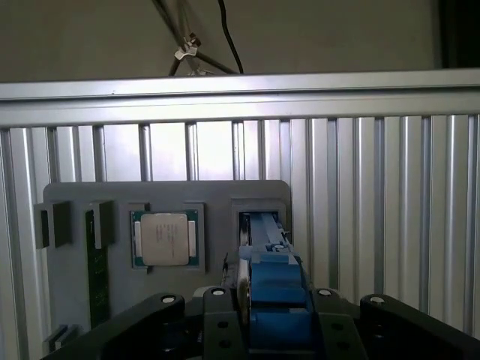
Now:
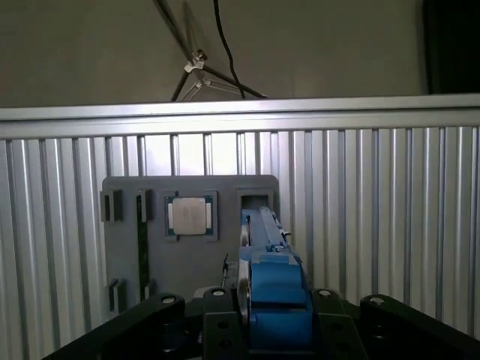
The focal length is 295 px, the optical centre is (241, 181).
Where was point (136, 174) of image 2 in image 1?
[93, 179]
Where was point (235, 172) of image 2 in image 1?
[230, 178]
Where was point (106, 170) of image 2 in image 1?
[51, 175]
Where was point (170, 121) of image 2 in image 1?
[139, 105]
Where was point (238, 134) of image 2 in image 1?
[234, 123]
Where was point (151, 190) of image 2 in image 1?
[111, 201]
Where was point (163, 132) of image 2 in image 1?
[129, 120]
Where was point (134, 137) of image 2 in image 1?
[89, 128]
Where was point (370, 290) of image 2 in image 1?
hidden
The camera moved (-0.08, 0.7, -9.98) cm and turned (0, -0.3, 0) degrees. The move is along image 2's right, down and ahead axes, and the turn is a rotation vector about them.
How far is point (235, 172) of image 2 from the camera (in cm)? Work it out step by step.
Match in image 1: (230, 178)
Lens distortion: small
Without the rotation = (230, 178) rotated by (0, 0.3, 0) degrees = (232, 178)
Parallax in y = 178 - 172 = 6 px, too small to triangulate
Depth ≈ 34.9 cm
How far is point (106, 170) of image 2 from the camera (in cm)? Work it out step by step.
Match in image 1: (51, 175)
Lens distortion: small
Without the rotation = (51, 175) rotated by (0, 0.3, 0) degrees = (53, 175)
Parallax in x = 53 - 106 = -53 px
Pixels from centre = 53 - 241 = -188 px
Depth = (focal length * move right - pixels from centre * move ahead) / parallax = (295 * (-0.08) - (-188) * (-9.98)) / (-53) = (-23.6 - 1876.24) / (-53) = -1899.84 / (-53) = 35.8 cm
